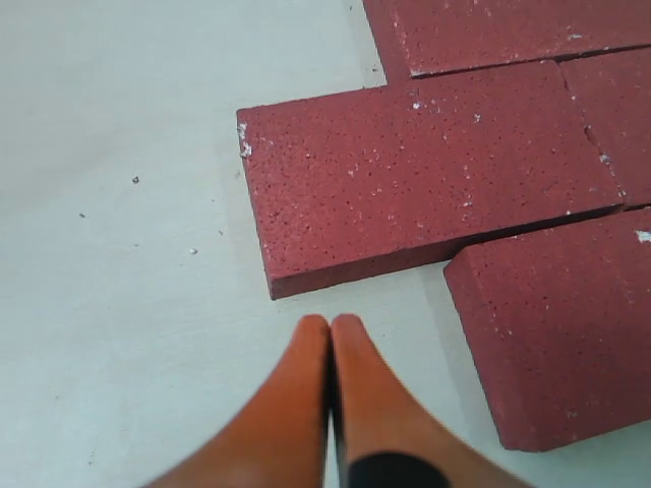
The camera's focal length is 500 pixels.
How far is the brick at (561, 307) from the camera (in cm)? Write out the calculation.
Physical size: about 11.9 cm
Opposite edges: (544, 230), (590, 436)
Apparent size = sqrt((590 - 544)^2 + (436 - 230)^2) = 211 px
Depth = focal length * physical size / apparent size = 500 * 11.9 / 211 = 28.2 cm
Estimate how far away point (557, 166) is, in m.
0.334
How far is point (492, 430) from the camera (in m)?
0.316
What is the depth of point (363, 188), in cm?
31.6
